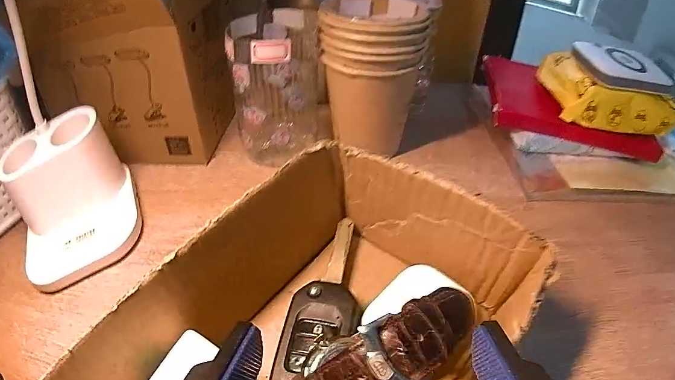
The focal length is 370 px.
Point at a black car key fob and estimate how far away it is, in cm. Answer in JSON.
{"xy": [323, 310], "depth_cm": 17.8}
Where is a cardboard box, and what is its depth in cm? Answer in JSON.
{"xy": [105, 43], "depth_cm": 18.3}
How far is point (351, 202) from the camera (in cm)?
21.5
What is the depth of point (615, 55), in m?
0.249
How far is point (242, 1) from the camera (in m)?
0.271
